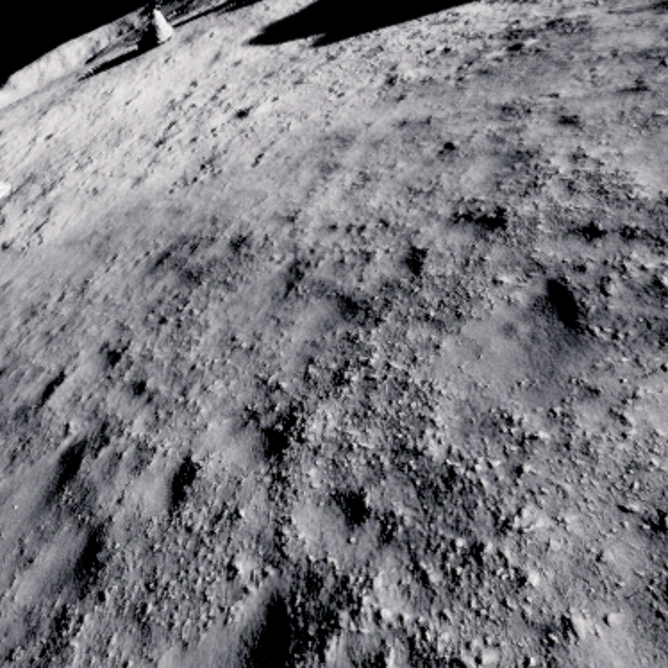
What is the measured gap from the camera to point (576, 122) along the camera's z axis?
956 cm

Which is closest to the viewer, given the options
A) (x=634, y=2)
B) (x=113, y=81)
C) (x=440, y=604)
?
(x=440, y=604)

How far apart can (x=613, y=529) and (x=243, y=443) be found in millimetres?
3410

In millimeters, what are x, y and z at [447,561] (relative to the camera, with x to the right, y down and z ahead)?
(763, 1584, 4012)

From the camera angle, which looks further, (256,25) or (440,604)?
(256,25)

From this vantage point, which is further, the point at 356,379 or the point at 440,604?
the point at 356,379

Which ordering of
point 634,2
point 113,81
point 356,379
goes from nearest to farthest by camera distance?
point 356,379
point 634,2
point 113,81

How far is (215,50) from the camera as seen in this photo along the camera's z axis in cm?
3079

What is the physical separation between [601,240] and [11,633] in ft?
23.2

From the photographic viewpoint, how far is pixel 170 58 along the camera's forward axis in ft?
103

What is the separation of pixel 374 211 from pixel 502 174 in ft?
6.48

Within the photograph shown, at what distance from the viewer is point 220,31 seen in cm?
3341

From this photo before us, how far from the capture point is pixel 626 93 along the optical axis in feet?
32.0

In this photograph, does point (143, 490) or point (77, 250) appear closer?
point (143, 490)

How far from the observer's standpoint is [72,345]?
9592mm

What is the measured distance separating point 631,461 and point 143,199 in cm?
1436

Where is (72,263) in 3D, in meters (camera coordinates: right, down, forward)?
(-6.38, -1.70, 13.30)

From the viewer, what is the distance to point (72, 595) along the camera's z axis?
5.00m

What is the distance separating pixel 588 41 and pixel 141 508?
44.6 ft

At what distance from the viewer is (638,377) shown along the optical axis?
4.74 metres

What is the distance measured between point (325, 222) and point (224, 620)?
22.9 ft

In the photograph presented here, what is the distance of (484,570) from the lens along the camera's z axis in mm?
3867

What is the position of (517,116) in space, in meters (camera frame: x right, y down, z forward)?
(3.21, -3.88, 10.87)
